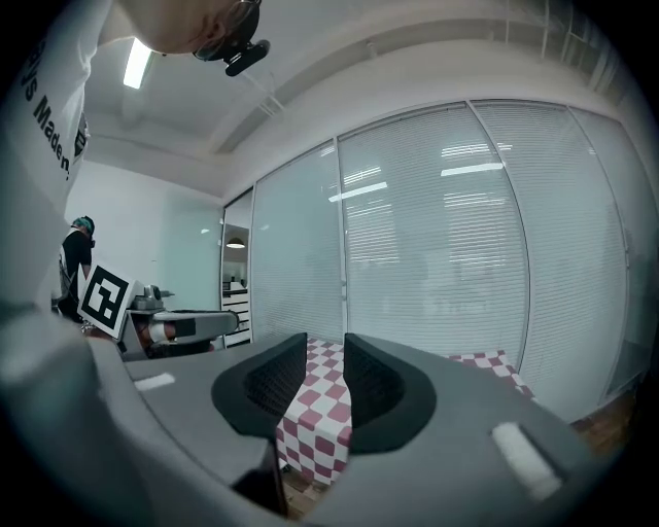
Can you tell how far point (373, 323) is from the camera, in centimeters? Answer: 96.3
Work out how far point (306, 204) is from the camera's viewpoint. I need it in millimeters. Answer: 1345
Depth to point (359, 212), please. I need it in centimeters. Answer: 107.5
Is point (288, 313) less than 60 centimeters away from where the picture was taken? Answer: No
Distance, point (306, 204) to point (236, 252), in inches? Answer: 73.3
